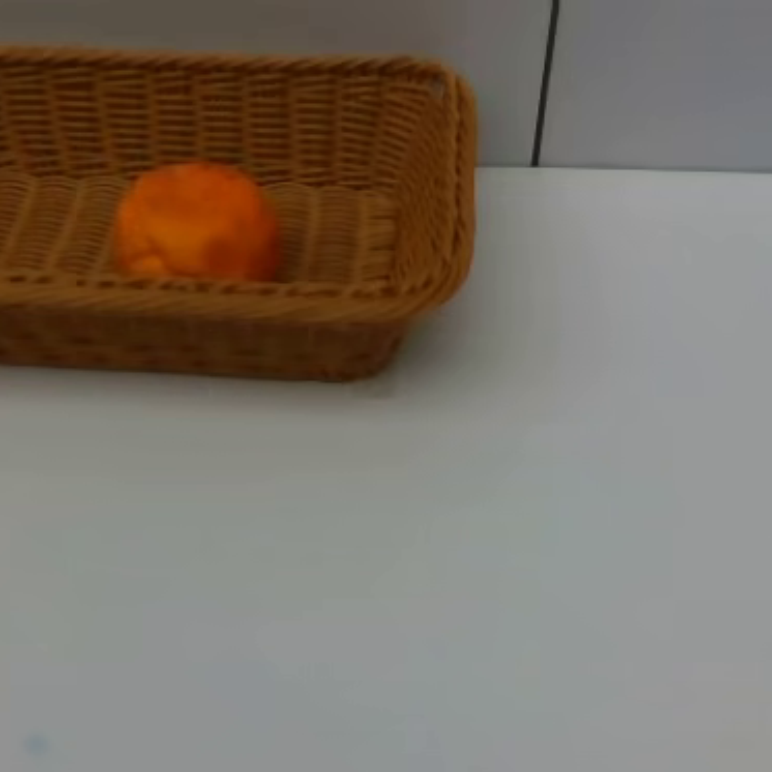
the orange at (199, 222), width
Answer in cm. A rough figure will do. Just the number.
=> 7
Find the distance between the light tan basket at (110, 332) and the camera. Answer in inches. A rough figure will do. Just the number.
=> 21
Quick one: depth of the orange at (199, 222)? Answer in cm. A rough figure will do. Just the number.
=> 53
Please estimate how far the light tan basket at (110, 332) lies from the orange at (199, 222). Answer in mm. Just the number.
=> 60
